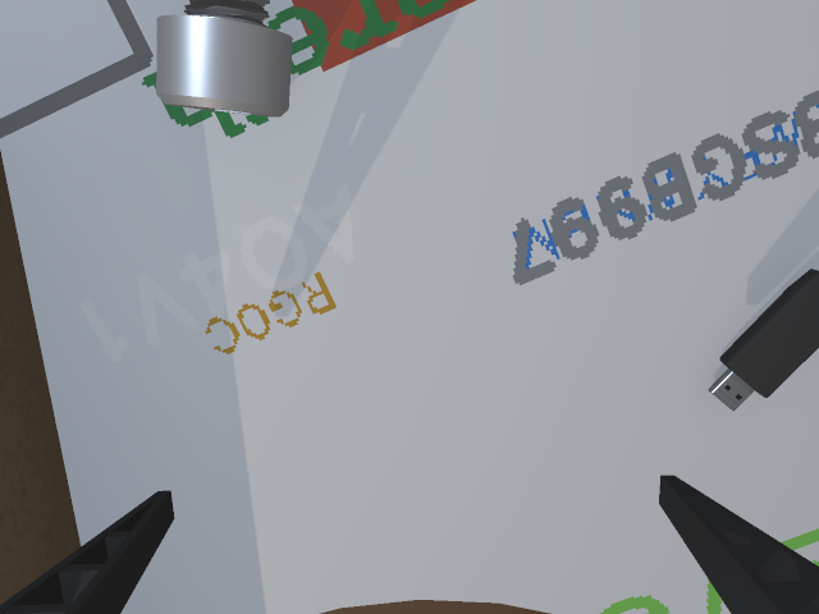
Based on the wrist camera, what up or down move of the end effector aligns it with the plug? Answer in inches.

Up 1.1 inches.

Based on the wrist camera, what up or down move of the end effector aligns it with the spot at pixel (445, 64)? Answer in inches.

Up 3.5 inches.

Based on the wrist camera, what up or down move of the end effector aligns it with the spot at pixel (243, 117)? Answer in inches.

Up 3.1 inches.

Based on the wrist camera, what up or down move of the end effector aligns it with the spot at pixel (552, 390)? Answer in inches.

Up 0.6 inches.

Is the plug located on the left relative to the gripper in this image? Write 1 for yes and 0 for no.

0

